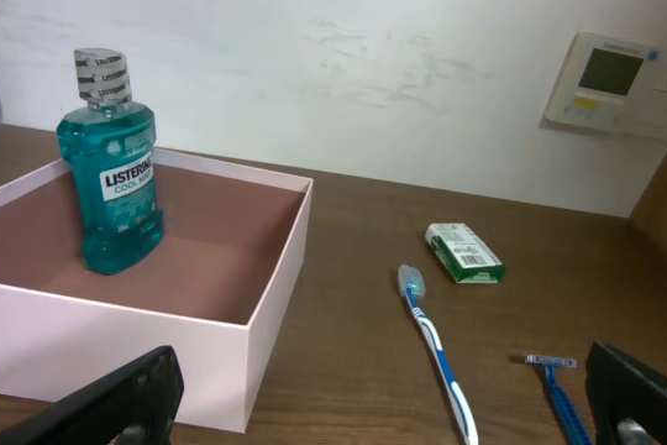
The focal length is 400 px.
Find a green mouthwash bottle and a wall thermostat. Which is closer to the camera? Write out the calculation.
Green mouthwash bottle: pixel (106, 130), depth ~ 28.4 cm
Wall thermostat: pixel (614, 98), depth ~ 59.7 cm
Compare the depths: 28.4 < 59.7
Answer: green mouthwash bottle
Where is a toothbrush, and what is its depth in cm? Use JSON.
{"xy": [410, 279], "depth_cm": 39.5}
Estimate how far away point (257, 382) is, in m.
0.263
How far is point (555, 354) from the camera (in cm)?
36.5
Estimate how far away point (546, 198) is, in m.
0.683
